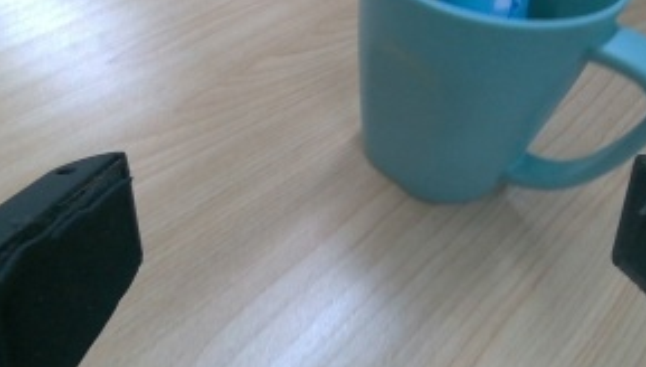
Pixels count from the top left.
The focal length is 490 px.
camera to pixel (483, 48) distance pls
Approx. 14cm
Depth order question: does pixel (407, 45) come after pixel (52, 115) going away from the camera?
Nope
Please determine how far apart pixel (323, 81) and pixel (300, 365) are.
Approx. 15cm
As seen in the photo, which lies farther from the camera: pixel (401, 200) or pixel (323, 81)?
Pixel (323, 81)
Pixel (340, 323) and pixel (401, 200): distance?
Approx. 6cm
